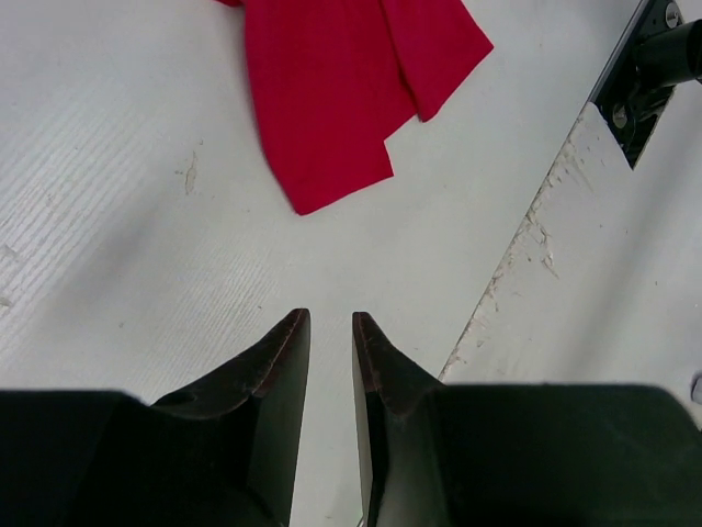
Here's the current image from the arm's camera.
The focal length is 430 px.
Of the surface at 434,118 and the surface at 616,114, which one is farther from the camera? The surface at 616,114.
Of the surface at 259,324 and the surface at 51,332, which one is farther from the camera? The surface at 259,324.
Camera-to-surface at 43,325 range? 10 in.
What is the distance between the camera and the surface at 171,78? 11 in.
